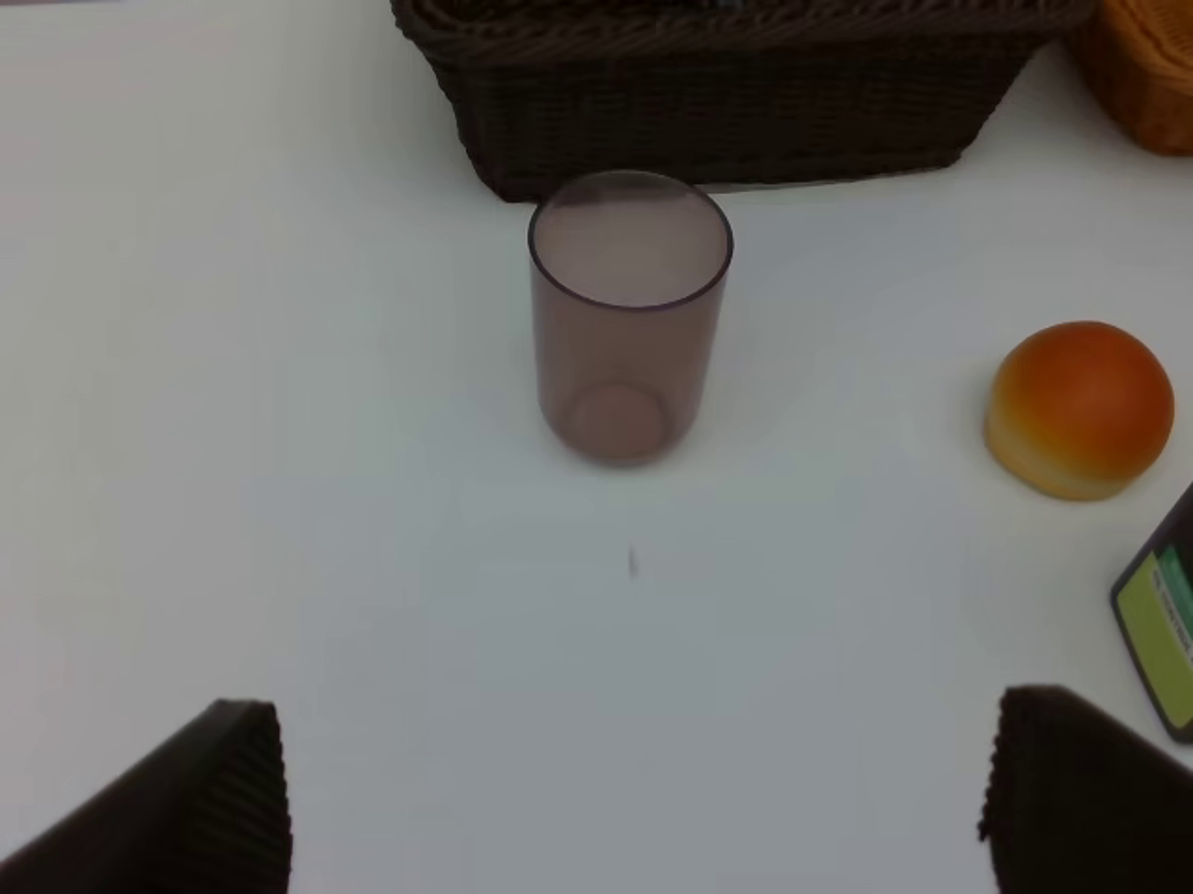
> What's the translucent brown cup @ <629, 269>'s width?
6.1 centimetres.
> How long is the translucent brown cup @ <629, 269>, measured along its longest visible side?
10.6 centimetres.
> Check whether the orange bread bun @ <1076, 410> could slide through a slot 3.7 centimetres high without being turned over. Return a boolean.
False
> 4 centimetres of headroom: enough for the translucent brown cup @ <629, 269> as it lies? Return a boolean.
False
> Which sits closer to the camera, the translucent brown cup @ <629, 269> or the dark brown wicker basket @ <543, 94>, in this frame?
The translucent brown cup.
